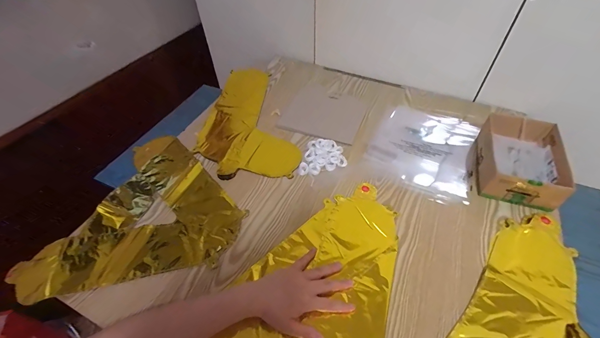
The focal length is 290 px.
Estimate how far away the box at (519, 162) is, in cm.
56.5
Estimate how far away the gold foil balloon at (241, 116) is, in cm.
71.6
